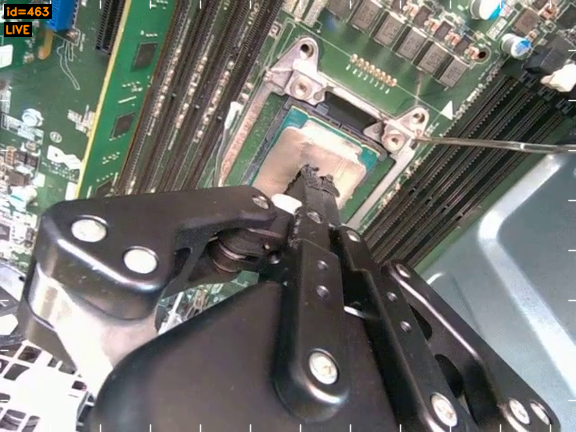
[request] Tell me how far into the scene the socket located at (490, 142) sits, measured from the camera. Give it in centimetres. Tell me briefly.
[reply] 11.6 cm or so.
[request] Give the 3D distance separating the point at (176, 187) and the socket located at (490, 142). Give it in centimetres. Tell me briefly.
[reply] Estimated: 13.4 cm.
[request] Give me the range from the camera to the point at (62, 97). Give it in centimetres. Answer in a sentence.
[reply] It's roughly 15.3 cm from the lens.
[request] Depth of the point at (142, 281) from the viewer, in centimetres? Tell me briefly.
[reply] About 6.4 cm from the camera.
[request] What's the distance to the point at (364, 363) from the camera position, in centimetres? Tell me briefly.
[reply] 7.7 cm or so.
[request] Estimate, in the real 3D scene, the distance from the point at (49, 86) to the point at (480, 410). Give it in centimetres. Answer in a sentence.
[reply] They're about 19.0 cm apart.
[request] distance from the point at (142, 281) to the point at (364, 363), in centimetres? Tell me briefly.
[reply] Roughly 4.9 cm.
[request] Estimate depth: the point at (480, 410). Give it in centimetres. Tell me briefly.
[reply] Around 8.4 cm.
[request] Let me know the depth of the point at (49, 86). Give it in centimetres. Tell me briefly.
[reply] Close to 15.0 cm.
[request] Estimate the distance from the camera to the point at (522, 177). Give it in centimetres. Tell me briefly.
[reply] Maybe 17.0 cm.
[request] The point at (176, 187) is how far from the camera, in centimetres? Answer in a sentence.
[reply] The camera is 17.4 cm from the point at (176, 187).
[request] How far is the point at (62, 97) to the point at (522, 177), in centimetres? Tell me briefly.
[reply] About 21.3 cm apart.
